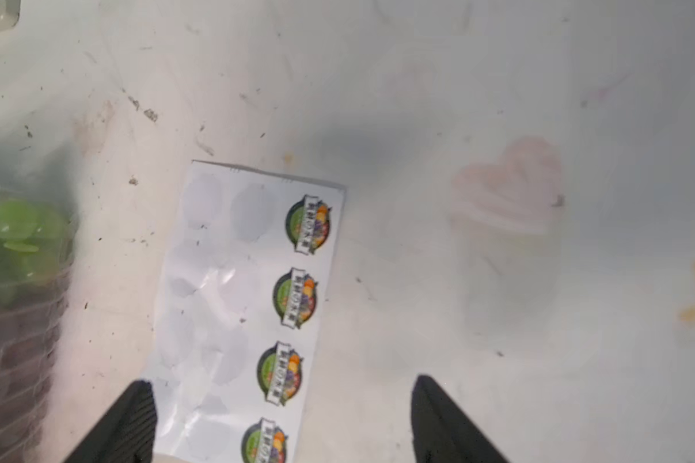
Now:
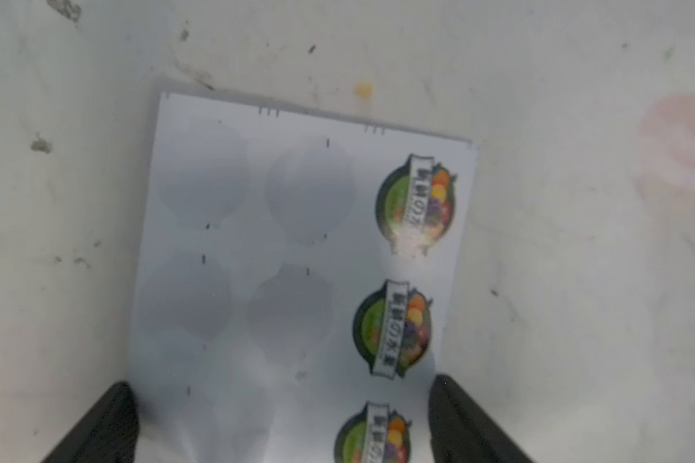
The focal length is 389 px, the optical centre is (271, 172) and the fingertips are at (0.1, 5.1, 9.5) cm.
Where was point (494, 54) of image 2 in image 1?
[356, 139]
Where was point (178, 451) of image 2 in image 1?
[171, 346]
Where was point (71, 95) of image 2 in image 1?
[149, 157]
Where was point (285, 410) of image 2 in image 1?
[232, 339]
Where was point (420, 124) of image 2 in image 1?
[315, 177]
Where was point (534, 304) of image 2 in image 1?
[379, 290]
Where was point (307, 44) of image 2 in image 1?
[260, 133]
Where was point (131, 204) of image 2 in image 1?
[169, 213]
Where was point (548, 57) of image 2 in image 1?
[389, 140]
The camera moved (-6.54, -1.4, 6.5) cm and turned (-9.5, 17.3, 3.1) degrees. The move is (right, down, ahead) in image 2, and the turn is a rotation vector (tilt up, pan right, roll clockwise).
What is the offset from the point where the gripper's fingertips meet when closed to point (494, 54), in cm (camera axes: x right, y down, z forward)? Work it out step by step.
Match in image 1: (356, 139)
Lens distortion: small
Without the rotation = (356, 139) rotated by (9.5, -17.3, -3.1) degrees = (234, 72)
Shift in x = 234 - 494 = -260 px
Pixels from centre = 234 - 271 = -37 px
Depth = (focal length * move right - pixels from centre * move ahead) / shift = (389 * (-6.54) - (-37) * 6.5) / (-260) = (-2544.06 - (-240.5)) / (-260) = -2303.56 / (-260) = 8.9 cm
Right of the camera ≈ 5.1 cm
Down from the camera ≈ -2.5 cm
From the fingertips = (right, down, depth) - fingertips = (5.1, -2.5, 8.9) - (0.1, 5.1, 9.5) = (5.0, -7.6, -0.6) cm
Would closing now pinch that exact spot? no
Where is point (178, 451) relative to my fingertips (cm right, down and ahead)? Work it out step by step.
Match in image 1: (171, 346)
Lens distortion: small
Without the rotation = (171, 346) rotated by (9.5, -17.3, -3.1) degrees = (51, 298)
Shift in y = 298 - 451 = -153 px
Pixels from centre = 298 - 172 = 126 px
Depth = (focal length * move down - pixels from centre * move ahead) / shift = (389 * (-1.4) - 126 * 6.5) / (-153) = (-544.6 - 819) / (-153) = -1363.6 / (-153) = 8.9 cm
Right of the camera ≈ -2.1 cm
Down from the camera ≈ 6.0 cm
From the fingertips = (right, down, depth) - fingertips = (-2.1, 6.0, 8.9) - (0.1, 5.1, 9.5) = (-2.2, 0.9, -0.6) cm
Would closing now pinch that exact spot? maybe
